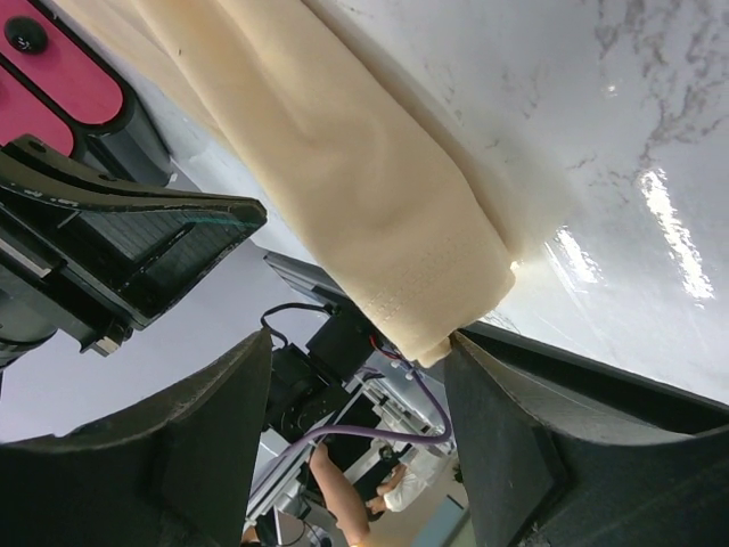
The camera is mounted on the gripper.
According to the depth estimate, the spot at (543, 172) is 123 millimeters from the camera.
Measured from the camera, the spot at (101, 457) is 52 millimeters away.
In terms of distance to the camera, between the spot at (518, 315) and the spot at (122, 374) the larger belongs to the spot at (122, 374).
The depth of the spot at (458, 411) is 127 millimeters.
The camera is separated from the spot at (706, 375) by 144 millimeters.
